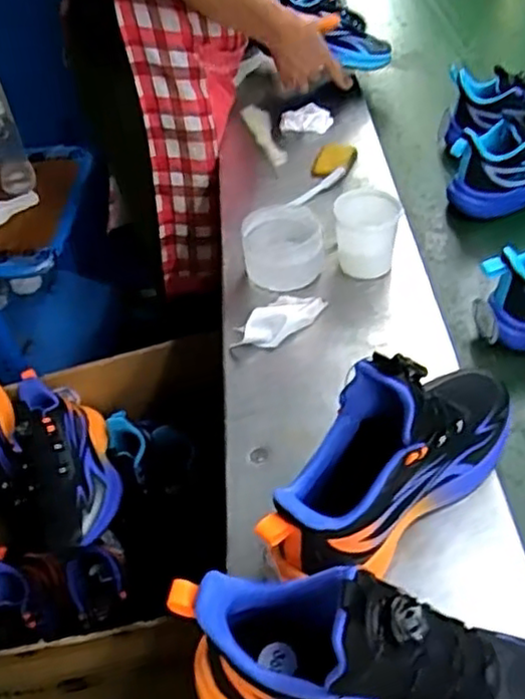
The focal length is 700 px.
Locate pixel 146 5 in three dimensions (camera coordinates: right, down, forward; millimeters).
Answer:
(-151, -447, 895)

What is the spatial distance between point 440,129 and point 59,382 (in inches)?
26.25

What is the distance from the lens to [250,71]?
4.093ft

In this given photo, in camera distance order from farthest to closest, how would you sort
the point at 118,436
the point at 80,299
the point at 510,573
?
the point at 80,299
the point at 118,436
the point at 510,573

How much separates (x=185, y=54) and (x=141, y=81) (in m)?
0.076

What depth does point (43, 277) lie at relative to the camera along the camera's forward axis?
156.6 cm

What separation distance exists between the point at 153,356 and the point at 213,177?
294 mm

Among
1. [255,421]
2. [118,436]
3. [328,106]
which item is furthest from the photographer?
[328,106]

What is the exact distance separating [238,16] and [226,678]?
812 millimetres

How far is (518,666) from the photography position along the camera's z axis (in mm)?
436

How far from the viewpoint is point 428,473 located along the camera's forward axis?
52.9 centimetres

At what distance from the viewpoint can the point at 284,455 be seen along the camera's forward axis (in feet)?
2.124

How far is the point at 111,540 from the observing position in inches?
38.81

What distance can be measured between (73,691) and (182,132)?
0.736 meters

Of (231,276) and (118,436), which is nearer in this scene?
(231,276)

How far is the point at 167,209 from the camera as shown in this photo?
109.1 cm

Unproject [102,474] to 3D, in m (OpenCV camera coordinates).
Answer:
(-0.204, 0.159, 0.897)

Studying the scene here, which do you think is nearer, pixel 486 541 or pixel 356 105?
pixel 486 541

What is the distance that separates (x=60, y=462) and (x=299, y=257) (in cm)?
39.5

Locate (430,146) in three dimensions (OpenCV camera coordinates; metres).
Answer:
(0.251, -0.304, 1.033)

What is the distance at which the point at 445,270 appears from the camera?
852 millimetres

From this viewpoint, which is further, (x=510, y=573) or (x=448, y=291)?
(x=448, y=291)

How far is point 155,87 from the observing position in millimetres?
965
